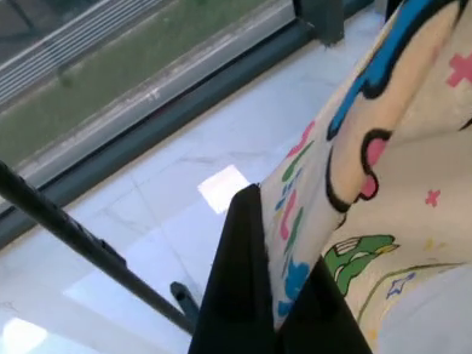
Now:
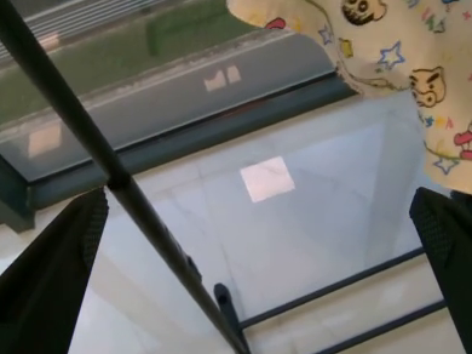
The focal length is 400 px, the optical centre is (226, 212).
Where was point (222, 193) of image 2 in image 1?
[161, 195]
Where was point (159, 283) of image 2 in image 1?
[116, 301]
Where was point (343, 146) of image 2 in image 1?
[268, 119]
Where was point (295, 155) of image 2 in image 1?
[225, 140]
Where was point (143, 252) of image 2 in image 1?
[94, 276]
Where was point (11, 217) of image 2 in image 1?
out of view
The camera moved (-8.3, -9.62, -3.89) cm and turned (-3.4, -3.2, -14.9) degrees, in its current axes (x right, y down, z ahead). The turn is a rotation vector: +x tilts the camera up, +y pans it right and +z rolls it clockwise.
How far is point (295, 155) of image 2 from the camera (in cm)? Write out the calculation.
Same point in image 1: (225, 140)
Lens distortion: small
With the camera's turn undone = (225, 140) rotated by (3.4, 3.2, 14.9) degrees = (269, 120)
Shift in y = 120 - 155 = -35 px
Pixels from centre = 120 - 212 = -92 px
Depth = (focal length · move down - pixels from centre · move ahead) / shift = (400 · (-9.62) - (-92) · (-3.89)) / (-35) = (-3848 - 357.88) / (-35) = -4205.88 / (-35) = 120.2 cm
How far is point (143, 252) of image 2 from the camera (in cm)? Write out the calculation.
Same point in image 1: (94, 276)
Lens distortion: small
With the camera's turn undone = (94, 276) rotated by (3.4, 3.2, 14.9) degrees = (110, 219)
Shift in x = 110 - 143 = -33 px
Pixels from centre = 110 - 226 = -116 px
Depth = (focal length · move right - pixels from centre · move ahead) / shift = (400 · (-8.3) - (-116) · (-3.89)) / (-33) = (-3320 - 451.24) / (-33) = -3771.24 / (-33) = 114.3 cm
